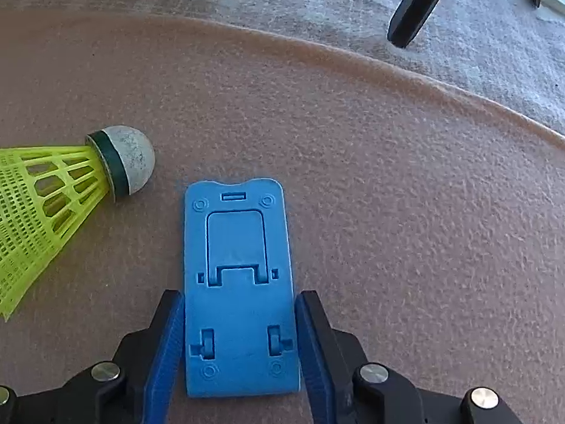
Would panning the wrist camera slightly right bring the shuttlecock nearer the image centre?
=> No.
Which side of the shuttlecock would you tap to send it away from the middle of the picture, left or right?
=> Right.
